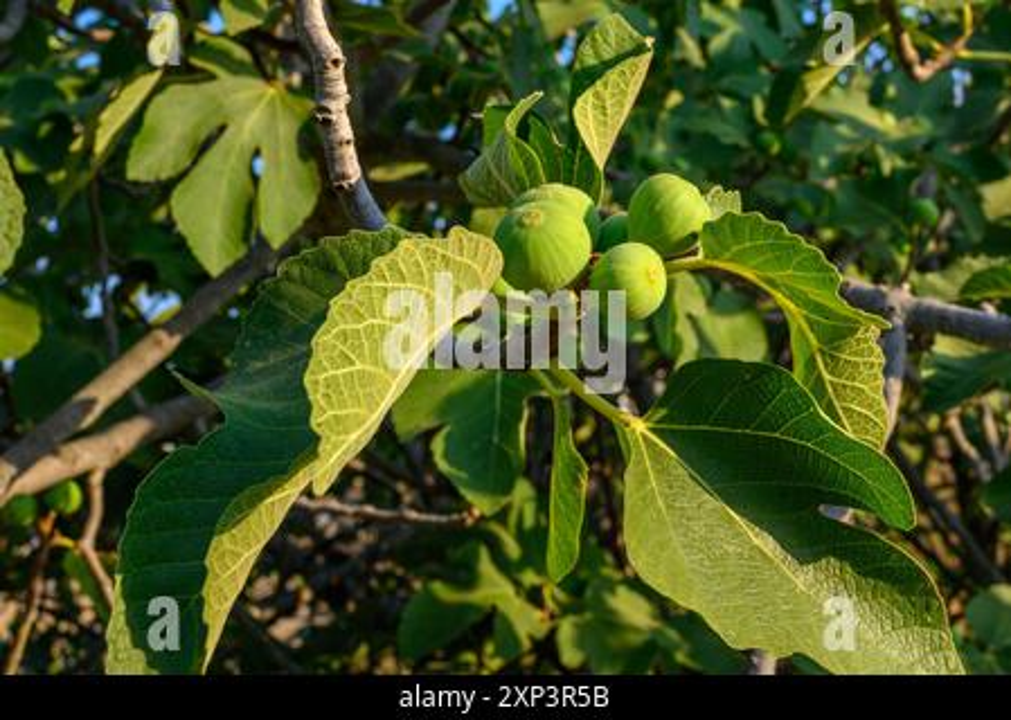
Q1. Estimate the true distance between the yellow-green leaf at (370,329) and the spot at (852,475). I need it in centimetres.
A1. 21.5

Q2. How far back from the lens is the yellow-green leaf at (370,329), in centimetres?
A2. 68.2

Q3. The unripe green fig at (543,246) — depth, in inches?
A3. 29.3

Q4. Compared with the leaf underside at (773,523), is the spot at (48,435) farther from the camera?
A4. yep

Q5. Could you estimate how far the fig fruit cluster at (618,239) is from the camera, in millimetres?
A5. 806

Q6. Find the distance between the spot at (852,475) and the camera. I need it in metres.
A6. 0.777

